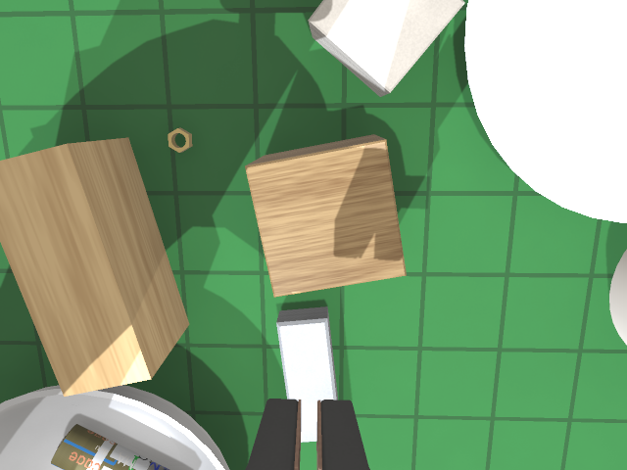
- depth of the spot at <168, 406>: 21.3 cm
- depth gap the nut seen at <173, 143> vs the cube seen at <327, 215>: 4.4 cm
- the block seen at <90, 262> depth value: 17.9 cm
